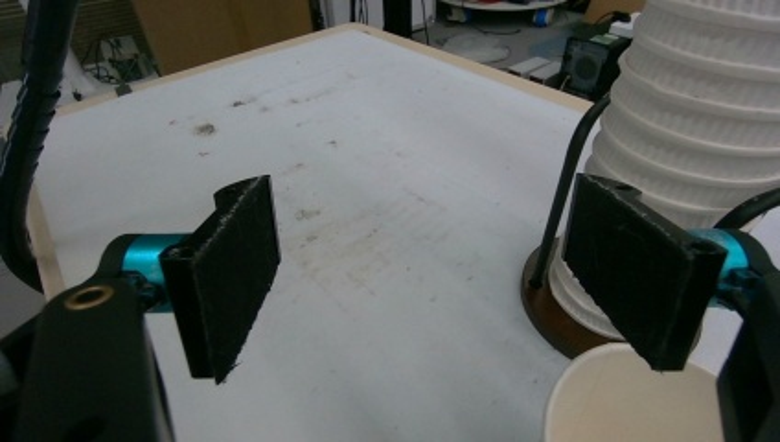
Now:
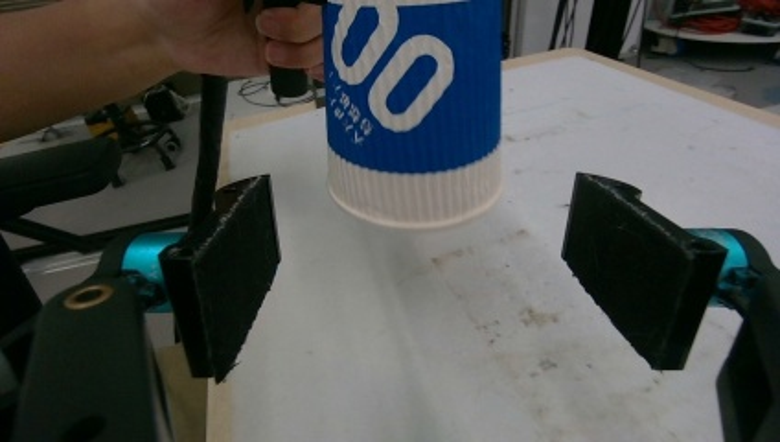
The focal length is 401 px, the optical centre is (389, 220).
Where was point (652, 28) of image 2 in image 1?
[443, 0]
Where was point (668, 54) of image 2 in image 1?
[460, 22]
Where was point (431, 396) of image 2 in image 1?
hidden
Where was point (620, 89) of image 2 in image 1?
[381, 54]
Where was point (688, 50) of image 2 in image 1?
[474, 18]
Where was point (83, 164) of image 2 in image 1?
out of view
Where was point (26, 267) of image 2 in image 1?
out of view
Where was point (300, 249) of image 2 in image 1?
[121, 212]
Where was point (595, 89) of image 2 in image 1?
[363, 56]
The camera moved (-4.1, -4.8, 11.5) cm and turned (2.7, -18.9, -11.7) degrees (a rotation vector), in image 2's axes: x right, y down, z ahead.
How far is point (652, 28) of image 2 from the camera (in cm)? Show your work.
Match in image 1: (443, 0)
Lens distortion: small
With the camera's turn undone = (443, 0) rotated by (-2.7, 18.9, 11.7) degrees = (634, 29)
Parallax in x = 634 − 652 = -18 px
Pixels from centre = 634 − 389 = 245 px
Depth = (focal length × move right − pixels from centre × move ahead) ÷ parallax = (401 × (-4.1) − 245 × 11.5) ÷ (-18) = (-1644.1 − 2817.5) ÷ (-18) = -4461.6 ÷ (-18) = 247.9 cm
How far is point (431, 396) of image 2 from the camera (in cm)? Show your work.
Match in image 1: hidden, so can't triangulate
Depth by eye ≈ 20.2 cm
